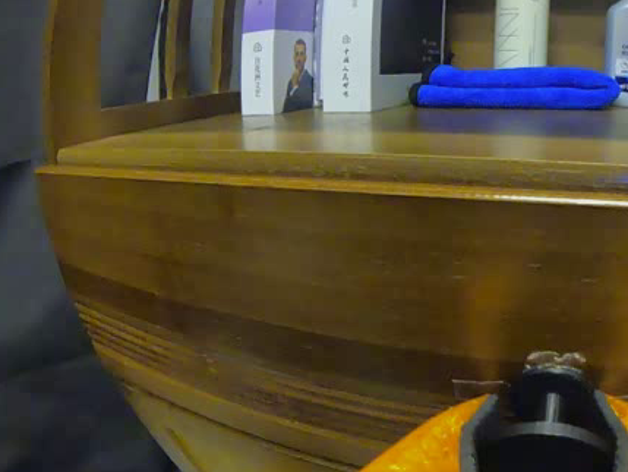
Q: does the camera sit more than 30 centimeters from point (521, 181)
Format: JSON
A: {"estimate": false}
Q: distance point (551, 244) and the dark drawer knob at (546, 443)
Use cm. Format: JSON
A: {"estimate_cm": 6}
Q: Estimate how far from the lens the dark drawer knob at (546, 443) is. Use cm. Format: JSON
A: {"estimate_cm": 10}
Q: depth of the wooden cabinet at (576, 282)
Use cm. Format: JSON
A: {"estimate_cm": 12}
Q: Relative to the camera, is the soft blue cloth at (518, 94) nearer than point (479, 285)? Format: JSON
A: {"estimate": false}
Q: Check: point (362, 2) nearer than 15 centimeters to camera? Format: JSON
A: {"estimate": false}
